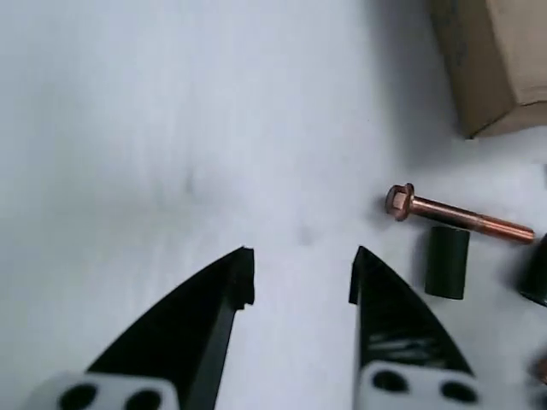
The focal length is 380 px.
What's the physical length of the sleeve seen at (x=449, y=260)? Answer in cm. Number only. 3.4
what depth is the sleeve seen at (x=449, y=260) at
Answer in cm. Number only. 18.8
